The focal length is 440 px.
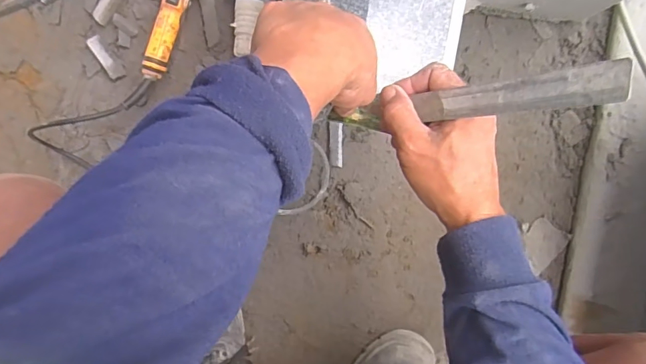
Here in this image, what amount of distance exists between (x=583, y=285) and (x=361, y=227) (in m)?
0.331

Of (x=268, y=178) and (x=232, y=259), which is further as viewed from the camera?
(x=268, y=178)

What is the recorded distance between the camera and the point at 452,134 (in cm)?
33.2

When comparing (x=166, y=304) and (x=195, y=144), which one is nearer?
(x=166, y=304)

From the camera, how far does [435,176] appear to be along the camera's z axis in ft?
1.107

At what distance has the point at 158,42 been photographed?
0.570m

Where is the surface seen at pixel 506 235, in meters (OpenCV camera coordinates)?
(0.134, 0.039, 0.322)

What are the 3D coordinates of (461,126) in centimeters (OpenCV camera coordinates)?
(10.5, -4.2, 33.1)

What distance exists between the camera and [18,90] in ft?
2.048

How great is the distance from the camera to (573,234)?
0.646 m

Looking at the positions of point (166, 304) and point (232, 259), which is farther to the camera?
point (232, 259)

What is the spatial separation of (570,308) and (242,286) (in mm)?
609

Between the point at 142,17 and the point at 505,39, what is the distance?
1.699 feet

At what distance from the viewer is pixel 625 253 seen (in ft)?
2.056

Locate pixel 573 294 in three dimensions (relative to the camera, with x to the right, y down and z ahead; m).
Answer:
(0.365, 0.163, 0.641)

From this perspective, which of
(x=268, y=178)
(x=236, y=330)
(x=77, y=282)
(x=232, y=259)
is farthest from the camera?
(x=236, y=330)

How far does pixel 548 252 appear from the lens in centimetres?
65.6

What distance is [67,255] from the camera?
143mm

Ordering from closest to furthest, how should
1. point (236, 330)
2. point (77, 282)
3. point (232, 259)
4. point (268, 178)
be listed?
point (77, 282) < point (232, 259) < point (268, 178) < point (236, 330)

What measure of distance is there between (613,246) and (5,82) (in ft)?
2.943

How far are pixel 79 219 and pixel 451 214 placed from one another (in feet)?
0.849

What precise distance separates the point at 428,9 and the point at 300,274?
0.403m

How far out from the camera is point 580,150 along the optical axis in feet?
2.115
